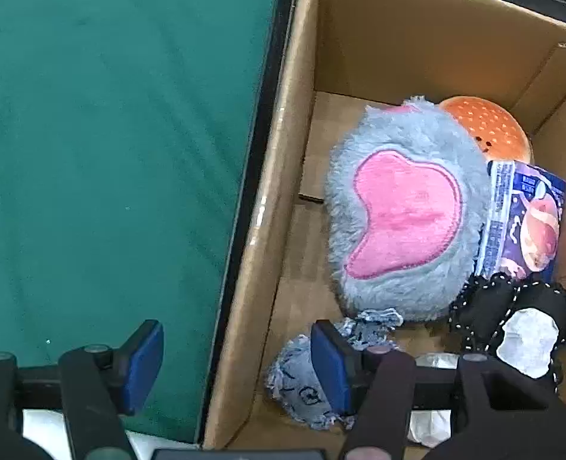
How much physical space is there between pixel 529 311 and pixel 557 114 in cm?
11.5

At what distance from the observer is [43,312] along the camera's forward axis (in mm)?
227

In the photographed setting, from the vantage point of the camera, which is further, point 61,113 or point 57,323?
point 61,113

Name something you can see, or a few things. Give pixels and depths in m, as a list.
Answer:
- blue packet [527, 219]: 0.170 m
- green cloth [34, 123]: 0.271 m
- box [422, 23]: 0.177 m
- denim scrap [296, 387]: 0.180 m
- orange soft toy [488, 123]: 0.198 m
- pink heart [398, 214]: 0.152 m

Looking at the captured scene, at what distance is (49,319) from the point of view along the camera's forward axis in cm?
22.6

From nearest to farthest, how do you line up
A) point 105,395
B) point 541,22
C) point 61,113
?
point 105,395, point 541,22, point 61,113

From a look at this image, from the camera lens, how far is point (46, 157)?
26.1 centimetres

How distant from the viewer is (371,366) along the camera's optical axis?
0.323 ft

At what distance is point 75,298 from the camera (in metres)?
0.229

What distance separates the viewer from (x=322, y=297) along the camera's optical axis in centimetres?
20.4

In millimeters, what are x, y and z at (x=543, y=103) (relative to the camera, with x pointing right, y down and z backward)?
(141, -66, -202)

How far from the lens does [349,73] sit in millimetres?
220

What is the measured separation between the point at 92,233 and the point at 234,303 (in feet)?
0.502

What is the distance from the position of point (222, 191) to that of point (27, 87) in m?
0.184

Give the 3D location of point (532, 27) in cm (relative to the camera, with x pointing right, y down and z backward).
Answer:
(11.4, -8.8, -16.1)

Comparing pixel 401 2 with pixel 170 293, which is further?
pixel 170 293

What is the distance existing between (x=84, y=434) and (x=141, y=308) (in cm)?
16.9

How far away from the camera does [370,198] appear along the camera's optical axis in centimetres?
15.8
